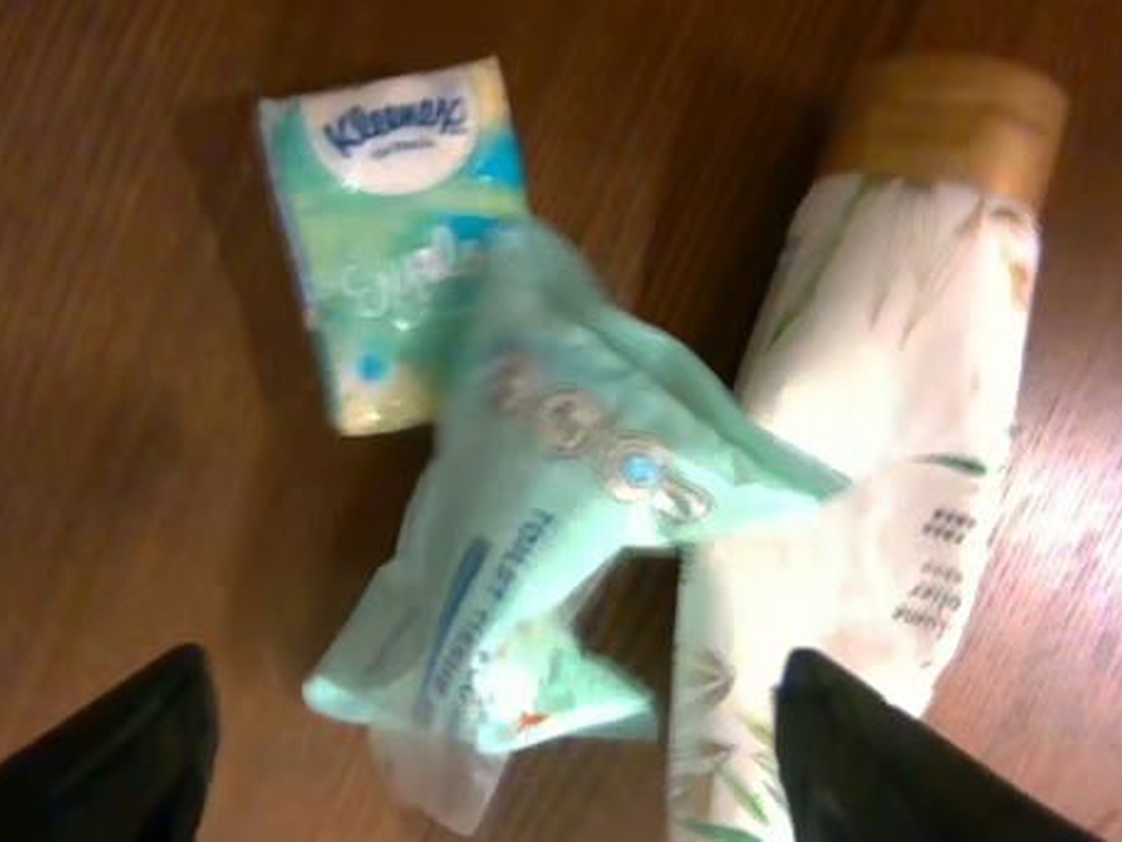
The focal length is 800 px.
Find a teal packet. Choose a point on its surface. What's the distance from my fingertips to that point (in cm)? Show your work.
Where the fingertips would meet: pixel (489, 689), depth ~ 9.5 cm
Teal packet: pixel (391, 153), depth ~ 17.8 cm
Ahead = object depth - fingertip depth = 17.8 - 9.5 = 8.3 cm
Right of the fingertips ~ -2.2 cm
Down from the fingertips ~ -8.9 cm
Straight-line distance = sqrt(ahead**2 + right**2 + down**2) = sqrt(8.3**2 + (-2.2)**2 + (-8.9)**2) = 12.4 cm
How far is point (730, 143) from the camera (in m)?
0.214
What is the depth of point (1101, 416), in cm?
22.7
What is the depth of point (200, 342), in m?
0.207
